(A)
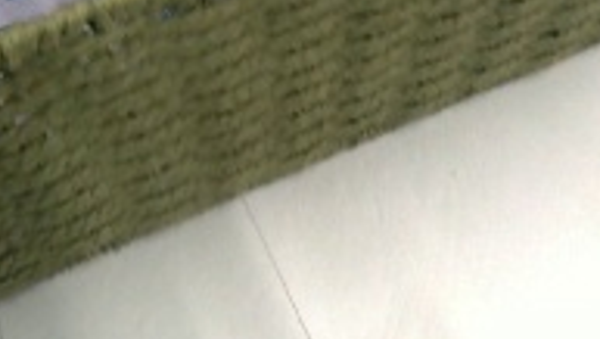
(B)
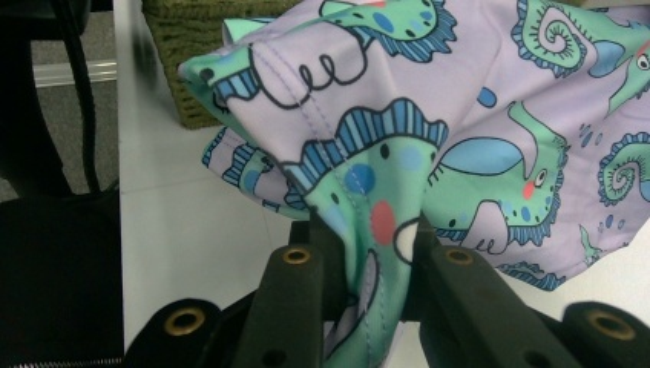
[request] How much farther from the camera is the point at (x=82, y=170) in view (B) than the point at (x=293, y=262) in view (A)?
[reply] 754 mm.
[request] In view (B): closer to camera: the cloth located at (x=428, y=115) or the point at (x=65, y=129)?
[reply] The cloth located at (x=428, y=115).
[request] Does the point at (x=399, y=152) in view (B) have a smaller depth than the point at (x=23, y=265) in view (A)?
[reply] Yes.
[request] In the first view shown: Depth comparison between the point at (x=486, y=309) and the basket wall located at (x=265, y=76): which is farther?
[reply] The point at (x=486, y=309).
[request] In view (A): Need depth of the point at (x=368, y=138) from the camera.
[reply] Approximately 244 mm.
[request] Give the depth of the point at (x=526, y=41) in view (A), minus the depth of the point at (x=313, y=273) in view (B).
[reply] 169 mm.
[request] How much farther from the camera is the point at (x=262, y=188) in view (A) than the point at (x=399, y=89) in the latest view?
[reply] 157 mm.
